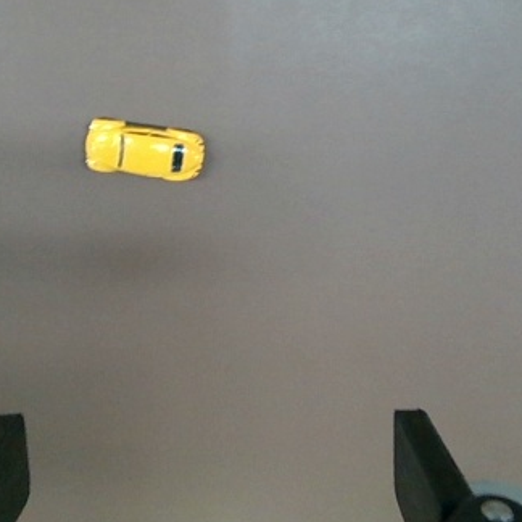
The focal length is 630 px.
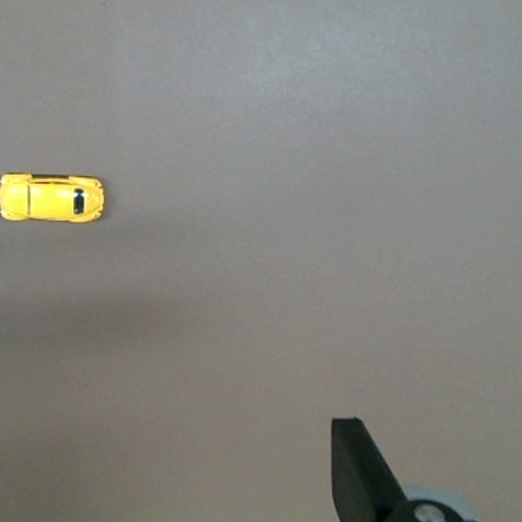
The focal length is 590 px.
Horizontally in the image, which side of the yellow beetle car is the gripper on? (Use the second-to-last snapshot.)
right

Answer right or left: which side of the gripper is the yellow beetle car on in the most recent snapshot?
left

